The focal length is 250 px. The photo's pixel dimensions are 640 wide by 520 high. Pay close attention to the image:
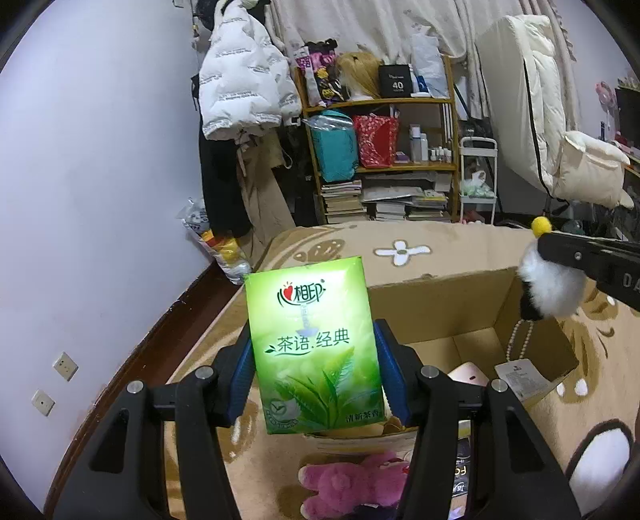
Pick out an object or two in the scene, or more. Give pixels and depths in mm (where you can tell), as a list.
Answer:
- pink plush (352, 486)
- open cardboard box (436, 308): 253 mm
- green tissue pack (316, 344): 92 mm
- yellow pompom (541, 226)

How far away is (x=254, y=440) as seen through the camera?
0.715ft

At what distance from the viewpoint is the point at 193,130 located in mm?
1032

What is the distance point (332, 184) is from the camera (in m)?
1.131

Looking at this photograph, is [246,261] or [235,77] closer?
[235,77]

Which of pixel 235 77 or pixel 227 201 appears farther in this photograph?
pixel 227 201

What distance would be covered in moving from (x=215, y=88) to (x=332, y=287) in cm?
89.4

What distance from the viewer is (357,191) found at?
3.692 feet

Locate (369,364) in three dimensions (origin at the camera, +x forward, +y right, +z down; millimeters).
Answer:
(88, 20, 40)

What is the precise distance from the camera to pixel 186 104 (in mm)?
952

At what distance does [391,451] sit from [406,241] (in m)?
0.419

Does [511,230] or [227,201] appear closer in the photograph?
[511,230]

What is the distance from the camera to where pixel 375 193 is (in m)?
1.155

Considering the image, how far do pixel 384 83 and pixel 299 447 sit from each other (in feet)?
3.997

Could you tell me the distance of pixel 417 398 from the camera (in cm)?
6.4

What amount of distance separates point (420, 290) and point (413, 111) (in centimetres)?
121.0

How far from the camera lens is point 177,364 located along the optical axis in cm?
89.0

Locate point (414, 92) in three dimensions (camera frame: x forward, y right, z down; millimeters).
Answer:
(854, 438, -758)
